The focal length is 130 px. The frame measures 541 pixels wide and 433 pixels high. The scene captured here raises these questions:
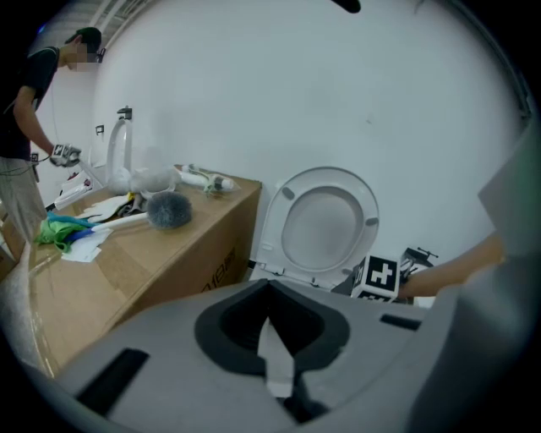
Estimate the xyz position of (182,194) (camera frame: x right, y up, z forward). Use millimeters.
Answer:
(-210, 52, 270)

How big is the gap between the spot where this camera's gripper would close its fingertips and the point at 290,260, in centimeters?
34.0

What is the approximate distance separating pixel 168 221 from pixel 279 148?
48.7cm

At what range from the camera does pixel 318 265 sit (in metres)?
0.43

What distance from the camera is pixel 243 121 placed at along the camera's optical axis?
48.7 cm

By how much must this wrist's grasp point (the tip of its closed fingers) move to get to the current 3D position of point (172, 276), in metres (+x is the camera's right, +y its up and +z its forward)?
(-0.178, -0.052, 0.069)

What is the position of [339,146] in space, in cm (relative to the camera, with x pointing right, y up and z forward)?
(28.6, 28.7, 44.8)

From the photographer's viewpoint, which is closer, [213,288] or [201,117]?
[213,288]

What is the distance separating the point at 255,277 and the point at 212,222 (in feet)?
0.95

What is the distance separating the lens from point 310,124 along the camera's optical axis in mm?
438

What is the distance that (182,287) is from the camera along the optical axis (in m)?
0.21

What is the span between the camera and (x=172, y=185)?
0.37 meters

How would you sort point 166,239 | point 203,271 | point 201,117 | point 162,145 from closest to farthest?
point 166,239 < point 203,271 < point 201,117 < point 162,145

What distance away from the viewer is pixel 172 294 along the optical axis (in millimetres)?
185

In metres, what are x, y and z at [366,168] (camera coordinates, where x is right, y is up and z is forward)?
(0.415, 0.206, 0.452)

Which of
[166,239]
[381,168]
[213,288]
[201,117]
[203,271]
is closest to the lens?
[166,239]

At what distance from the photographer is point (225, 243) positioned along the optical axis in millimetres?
387

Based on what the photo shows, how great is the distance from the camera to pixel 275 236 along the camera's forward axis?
40.9 centimetres

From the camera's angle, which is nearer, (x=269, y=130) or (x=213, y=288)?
(x=213, y=288)

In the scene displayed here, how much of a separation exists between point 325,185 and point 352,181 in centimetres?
7.9

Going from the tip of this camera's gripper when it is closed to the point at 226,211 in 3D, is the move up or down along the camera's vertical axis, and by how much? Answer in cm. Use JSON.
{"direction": "up", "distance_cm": 6.7}

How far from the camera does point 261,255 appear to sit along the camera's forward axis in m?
0.46

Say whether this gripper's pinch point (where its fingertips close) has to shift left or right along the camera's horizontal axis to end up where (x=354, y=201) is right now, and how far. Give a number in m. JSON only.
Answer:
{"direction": "right", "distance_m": 0.231}

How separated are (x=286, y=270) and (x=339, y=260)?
0.20m

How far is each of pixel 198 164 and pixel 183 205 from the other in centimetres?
50.3

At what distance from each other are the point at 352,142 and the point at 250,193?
1.536 feet

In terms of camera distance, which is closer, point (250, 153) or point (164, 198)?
point (164, 198)
